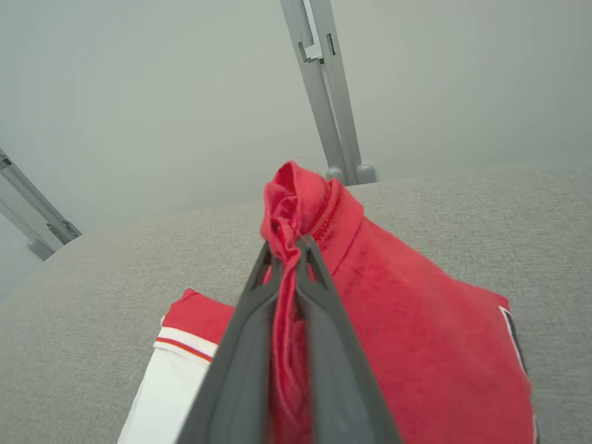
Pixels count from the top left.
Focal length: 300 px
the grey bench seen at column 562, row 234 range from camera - 24.5cm
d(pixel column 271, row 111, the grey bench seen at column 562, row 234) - 54.0cm
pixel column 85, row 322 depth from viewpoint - 33.4cm
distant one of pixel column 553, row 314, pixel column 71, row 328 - pixel column 71, row 328
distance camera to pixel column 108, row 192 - 92.6cm
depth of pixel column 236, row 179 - 78.6cm
